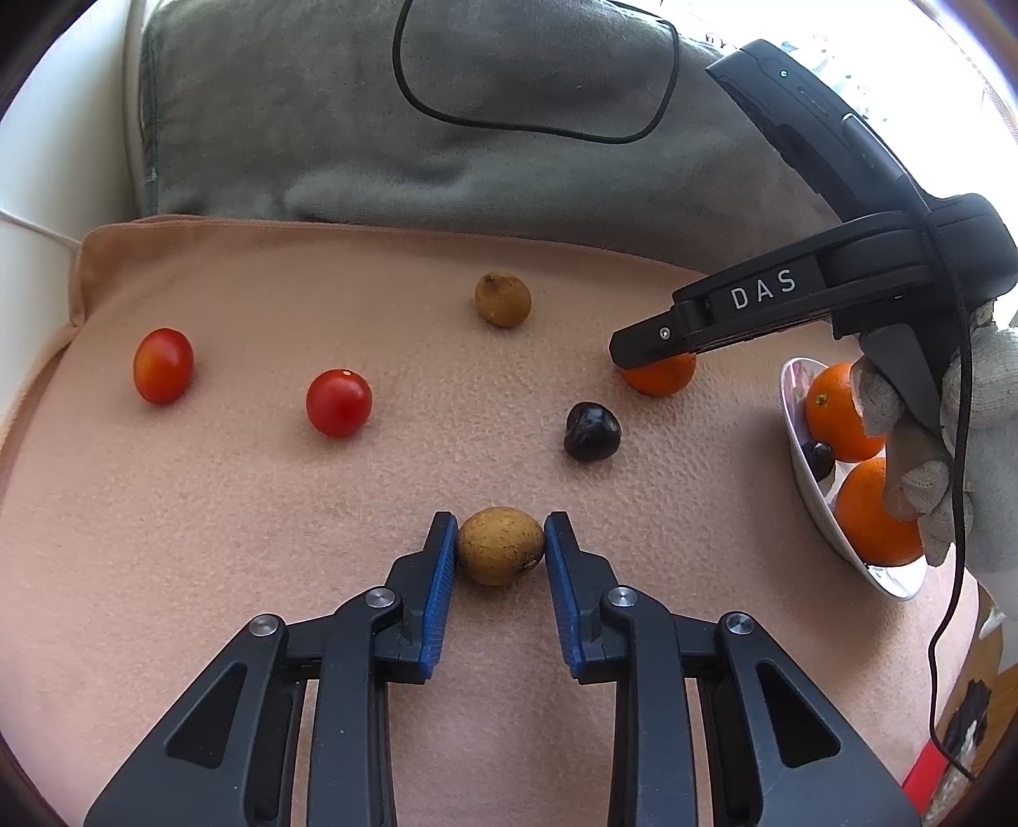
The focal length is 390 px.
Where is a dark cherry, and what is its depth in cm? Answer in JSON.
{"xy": [592, 426], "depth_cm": 14.9}
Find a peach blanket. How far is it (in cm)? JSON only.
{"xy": [214, 529], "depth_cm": 10.3}
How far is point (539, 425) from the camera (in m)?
0.16
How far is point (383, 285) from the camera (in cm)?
19.6
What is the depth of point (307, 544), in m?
0.11
